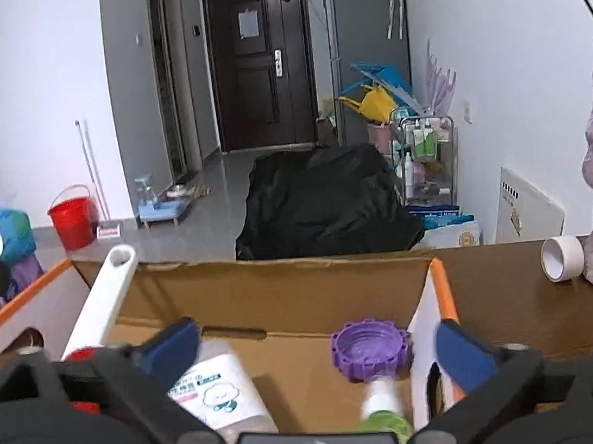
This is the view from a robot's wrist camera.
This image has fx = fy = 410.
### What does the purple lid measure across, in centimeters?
5.4 cm

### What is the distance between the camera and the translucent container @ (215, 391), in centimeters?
21.2 cm

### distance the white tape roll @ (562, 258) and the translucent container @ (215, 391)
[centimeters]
32.0 cm

